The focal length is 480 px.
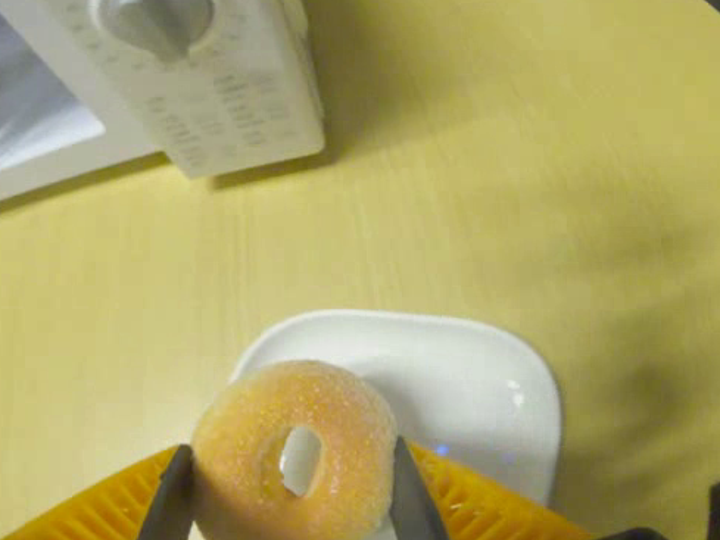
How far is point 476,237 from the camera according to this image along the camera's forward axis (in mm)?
213

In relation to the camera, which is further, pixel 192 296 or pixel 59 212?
pixel 59 212

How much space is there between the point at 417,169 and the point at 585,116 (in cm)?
10.8

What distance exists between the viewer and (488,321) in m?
0.20

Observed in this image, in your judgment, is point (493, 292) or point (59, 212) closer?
point (493, 292)

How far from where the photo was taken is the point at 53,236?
24.9 cm

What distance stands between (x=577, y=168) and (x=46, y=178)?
12.28 inches

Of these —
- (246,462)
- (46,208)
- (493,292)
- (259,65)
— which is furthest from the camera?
(46,208)

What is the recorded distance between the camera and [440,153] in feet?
0.77

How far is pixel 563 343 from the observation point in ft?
0.61

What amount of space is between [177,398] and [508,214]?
0.19 meters

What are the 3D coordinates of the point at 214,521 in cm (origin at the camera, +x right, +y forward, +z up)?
(-3.9, 11.2, -8.3)

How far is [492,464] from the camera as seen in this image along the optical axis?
16.8cm

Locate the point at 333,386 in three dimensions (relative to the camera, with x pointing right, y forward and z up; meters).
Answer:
(-0.007, 0.135, -0.039)

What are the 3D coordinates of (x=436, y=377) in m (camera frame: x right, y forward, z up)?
(0.033, 0.186, -0.050)

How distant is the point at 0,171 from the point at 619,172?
0.36 m

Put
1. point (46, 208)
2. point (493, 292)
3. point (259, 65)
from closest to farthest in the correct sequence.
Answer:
point (259, 65) < point (493, 292) < point (46, 208)

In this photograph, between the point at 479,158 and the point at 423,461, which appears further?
the point at 479,158

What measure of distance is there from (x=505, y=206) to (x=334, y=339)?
0.11 m

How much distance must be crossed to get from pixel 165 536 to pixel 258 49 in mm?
190

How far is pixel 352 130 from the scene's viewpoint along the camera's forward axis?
9.83 inches

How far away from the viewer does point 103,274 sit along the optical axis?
233mm

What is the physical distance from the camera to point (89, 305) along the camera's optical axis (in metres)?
0.23
